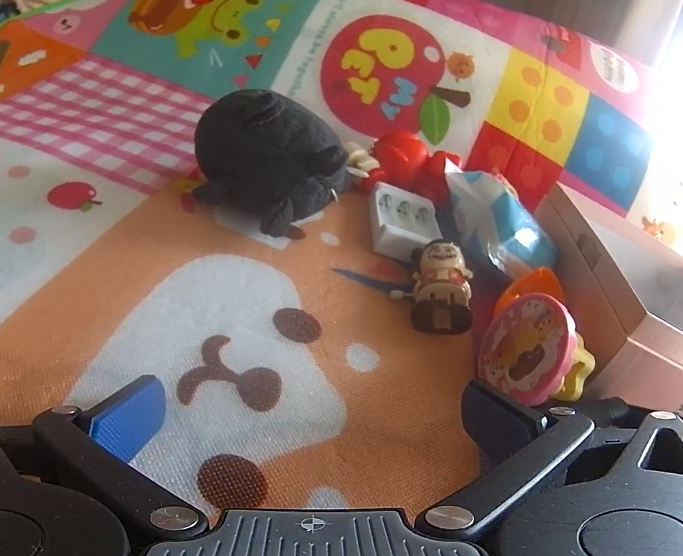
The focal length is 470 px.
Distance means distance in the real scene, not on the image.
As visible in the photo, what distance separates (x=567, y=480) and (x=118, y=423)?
10.5 centimetres

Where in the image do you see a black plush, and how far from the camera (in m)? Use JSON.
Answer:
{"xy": [268, 163], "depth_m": 0.235}

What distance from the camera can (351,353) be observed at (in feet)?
0.682

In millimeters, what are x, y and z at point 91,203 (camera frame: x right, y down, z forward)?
(-134, -40, 223)

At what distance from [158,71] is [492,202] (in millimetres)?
327

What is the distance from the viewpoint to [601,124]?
1.403 ft

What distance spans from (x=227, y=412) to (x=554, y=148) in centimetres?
41.8

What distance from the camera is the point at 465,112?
424 mm

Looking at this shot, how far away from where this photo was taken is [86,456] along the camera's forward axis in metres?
0.072

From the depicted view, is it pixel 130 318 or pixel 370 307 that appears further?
pixel 370 307

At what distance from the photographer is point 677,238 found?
0.452m

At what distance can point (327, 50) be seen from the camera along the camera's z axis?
0.411 metres

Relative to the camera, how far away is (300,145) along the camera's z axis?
235mm

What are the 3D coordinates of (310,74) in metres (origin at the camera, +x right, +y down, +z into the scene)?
(-0.027, -0.192, 0.412)

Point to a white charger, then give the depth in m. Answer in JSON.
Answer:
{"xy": [399, 225], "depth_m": 0.305}

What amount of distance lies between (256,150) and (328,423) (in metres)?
0.141

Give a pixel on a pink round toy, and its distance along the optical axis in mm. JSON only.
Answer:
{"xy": [527, 351], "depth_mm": 202}

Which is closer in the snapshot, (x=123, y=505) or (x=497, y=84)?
(x=123, y=505)

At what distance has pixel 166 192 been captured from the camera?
258mm
